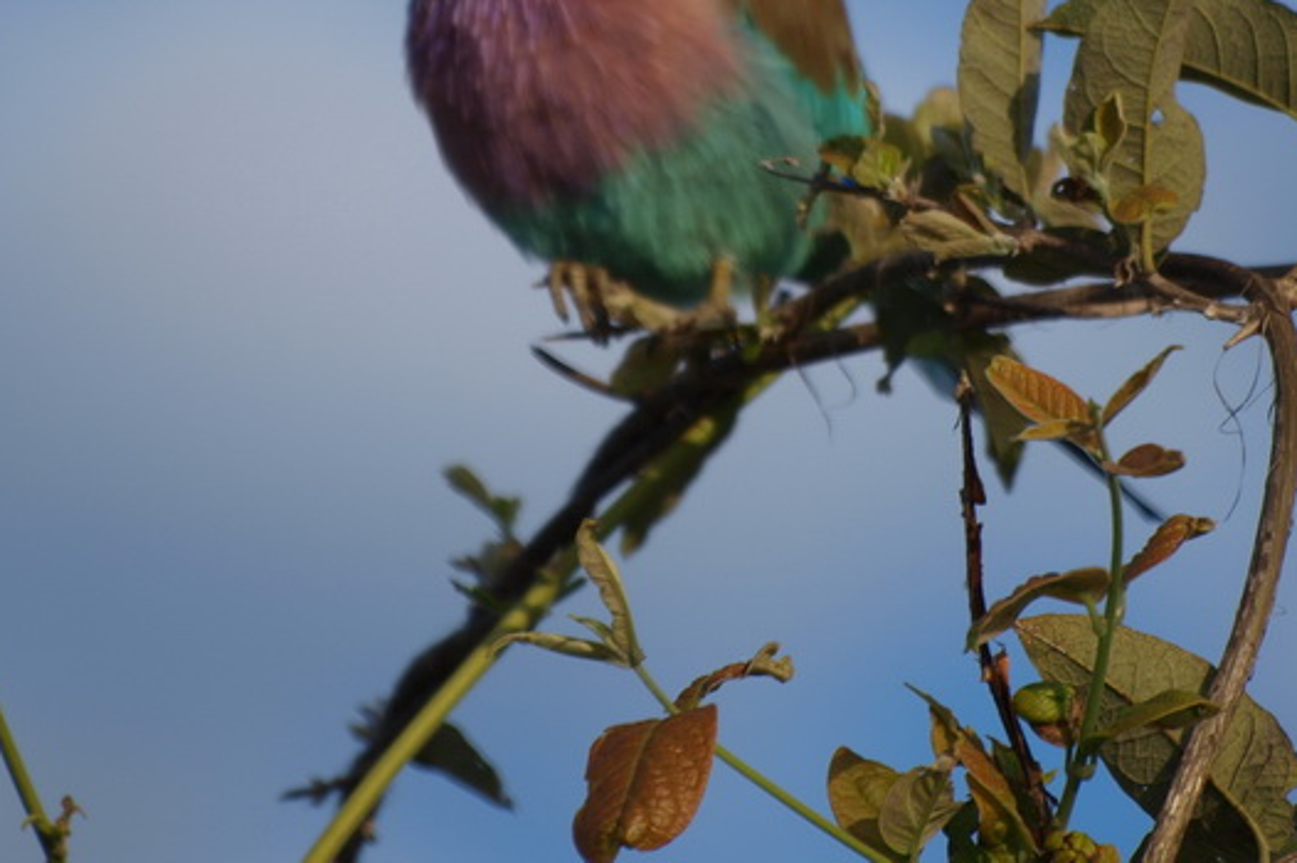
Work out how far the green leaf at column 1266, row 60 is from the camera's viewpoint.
Roughly 71.8 cm.
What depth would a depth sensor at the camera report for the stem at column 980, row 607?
Roughly 66.3 cm.
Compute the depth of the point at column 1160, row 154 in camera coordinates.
Roughly 70.0 cm.
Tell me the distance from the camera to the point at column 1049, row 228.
Roughly 71.3 cm.
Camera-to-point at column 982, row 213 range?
Roughly 71.1 cm.
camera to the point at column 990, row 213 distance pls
Roughly 71.7 cm.
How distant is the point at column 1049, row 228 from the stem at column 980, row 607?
Roughly 9.1 cm.
